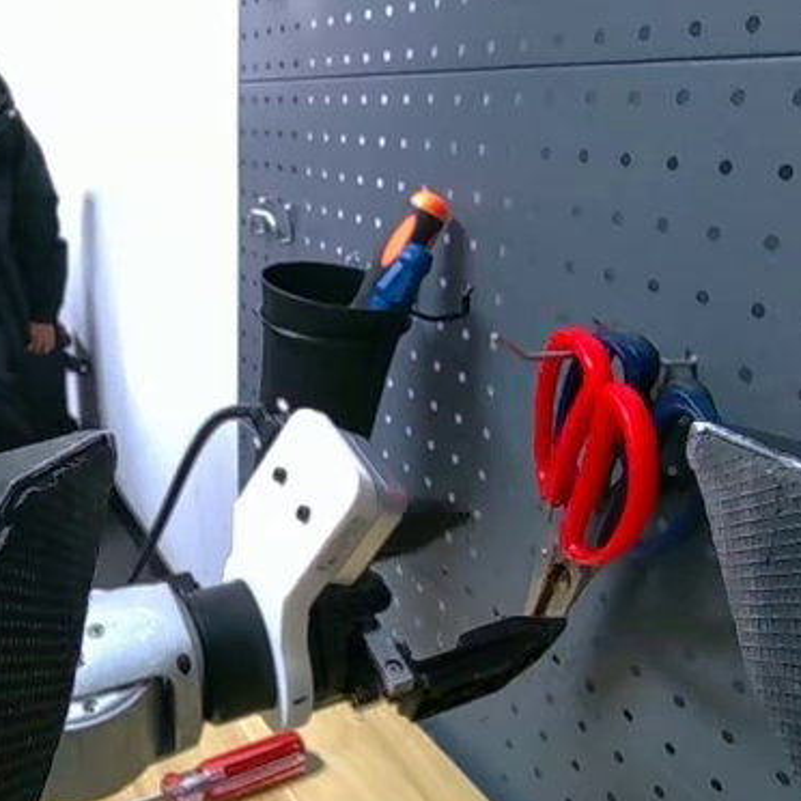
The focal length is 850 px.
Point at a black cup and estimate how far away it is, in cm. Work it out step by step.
Location: (326, 349)
Edge pixels: (263, 320), (390, 362)
Span in the image = √((390 - 263)² + (362 - 320)²) = 134 px
True span ≈ 7.0 cm
Distance from the camera = focal length × true span / span in the image = 850 × 7.0 / 134 = 44.4 cm
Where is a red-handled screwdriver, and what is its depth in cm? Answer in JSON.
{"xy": [270, 763], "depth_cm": 49.6}
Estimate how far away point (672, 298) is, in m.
0.341
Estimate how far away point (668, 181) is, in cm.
33.5
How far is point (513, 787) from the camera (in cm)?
49.1
